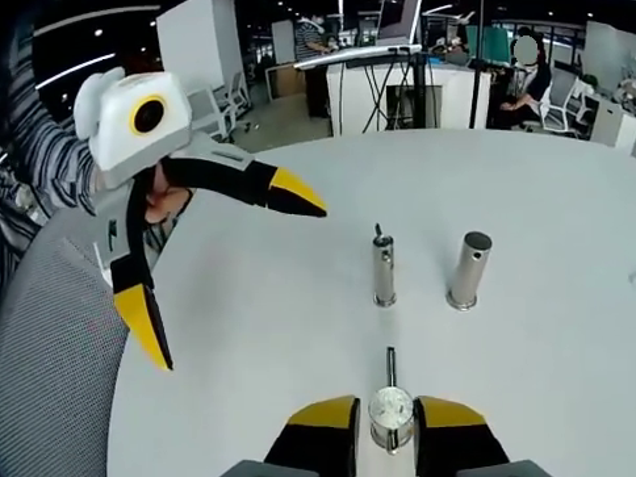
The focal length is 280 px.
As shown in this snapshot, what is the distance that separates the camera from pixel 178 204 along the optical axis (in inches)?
8.90

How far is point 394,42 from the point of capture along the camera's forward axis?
52.0cm

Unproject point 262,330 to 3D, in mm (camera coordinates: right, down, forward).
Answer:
(-47, 73, 215)

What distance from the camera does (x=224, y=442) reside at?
0.483 feet

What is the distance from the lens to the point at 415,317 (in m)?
0.195

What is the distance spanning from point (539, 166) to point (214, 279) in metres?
0.513

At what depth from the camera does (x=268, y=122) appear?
373.1 cm

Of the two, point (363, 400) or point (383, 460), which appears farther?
point (363, 400)

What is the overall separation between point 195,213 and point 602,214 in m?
0.607

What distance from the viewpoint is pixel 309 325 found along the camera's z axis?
210 mm

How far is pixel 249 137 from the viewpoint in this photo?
10.907 feet

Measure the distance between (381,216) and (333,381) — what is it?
0.188 metres

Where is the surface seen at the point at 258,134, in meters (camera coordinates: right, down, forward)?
(-0.800, -1.327, 3.340)

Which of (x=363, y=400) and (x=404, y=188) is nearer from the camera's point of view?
(x=363, y=400)

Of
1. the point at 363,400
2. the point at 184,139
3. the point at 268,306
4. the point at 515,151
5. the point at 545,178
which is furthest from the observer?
the point at 515,151

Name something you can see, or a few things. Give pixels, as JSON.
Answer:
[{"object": "cotter pin", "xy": [392, 364]}]

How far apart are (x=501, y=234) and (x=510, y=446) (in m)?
0.211

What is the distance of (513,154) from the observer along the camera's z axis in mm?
390
